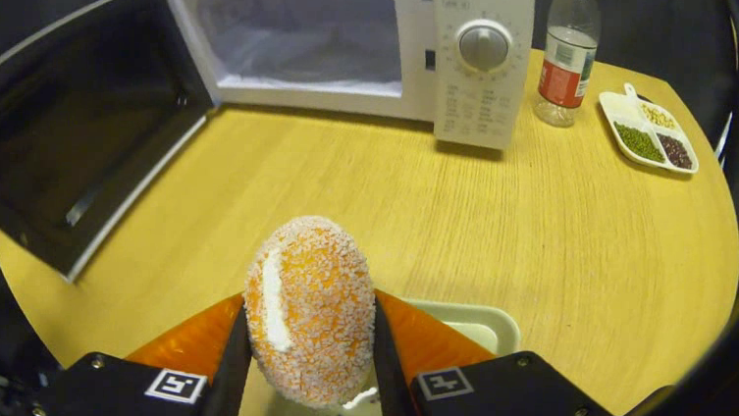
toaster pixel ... no toaster in this image
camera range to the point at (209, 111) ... 377 millimetres
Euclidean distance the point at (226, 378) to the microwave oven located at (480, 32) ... 278 millimetres
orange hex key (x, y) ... not in view
